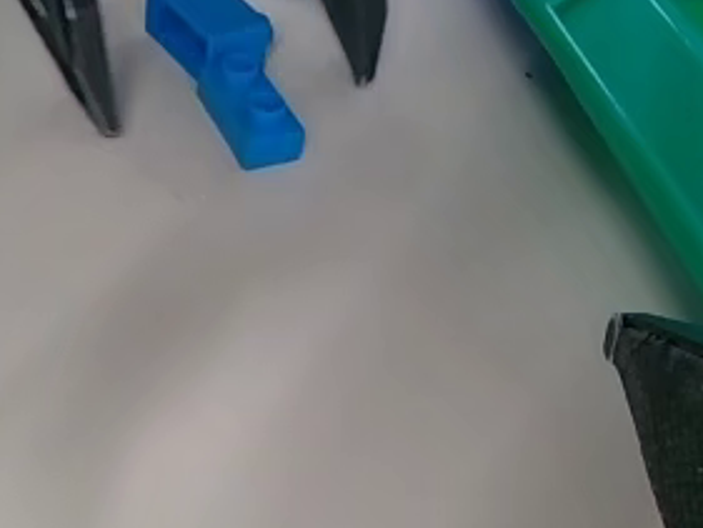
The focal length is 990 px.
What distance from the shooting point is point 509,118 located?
0.266 metres

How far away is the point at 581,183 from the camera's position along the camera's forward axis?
0.826 ft

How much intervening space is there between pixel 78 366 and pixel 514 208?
0.361ft

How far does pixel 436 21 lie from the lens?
0.292 meters

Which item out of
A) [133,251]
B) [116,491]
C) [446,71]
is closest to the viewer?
[116,491]

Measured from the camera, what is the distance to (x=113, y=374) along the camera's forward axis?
0.636ft

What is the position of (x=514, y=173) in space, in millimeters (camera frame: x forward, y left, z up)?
(252, -40, 22)

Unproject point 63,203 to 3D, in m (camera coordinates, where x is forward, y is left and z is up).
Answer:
(0.221, 0.066, 0.014)

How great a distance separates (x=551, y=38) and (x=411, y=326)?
8.3 cm

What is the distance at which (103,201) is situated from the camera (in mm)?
224

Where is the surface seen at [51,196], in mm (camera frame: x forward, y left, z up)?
(222, 69, 16)

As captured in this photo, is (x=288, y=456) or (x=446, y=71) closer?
(x=288, y=456)

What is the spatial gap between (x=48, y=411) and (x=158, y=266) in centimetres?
4.3

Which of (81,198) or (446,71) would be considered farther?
(446,71)

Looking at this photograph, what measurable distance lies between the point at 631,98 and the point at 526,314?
5.5 centimetres

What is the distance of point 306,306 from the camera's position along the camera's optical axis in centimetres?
21.4

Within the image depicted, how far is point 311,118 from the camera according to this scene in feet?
0.837

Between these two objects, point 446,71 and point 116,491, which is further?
point 446,71

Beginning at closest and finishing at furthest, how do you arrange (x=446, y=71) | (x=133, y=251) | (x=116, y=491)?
(x=116, y=491) → (x=133, y=251) → (x=446, y=71)

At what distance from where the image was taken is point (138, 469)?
181 millimetres

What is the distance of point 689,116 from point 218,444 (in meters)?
0.121

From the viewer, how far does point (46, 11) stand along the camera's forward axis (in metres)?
0.221

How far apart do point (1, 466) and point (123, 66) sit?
119 millimetres
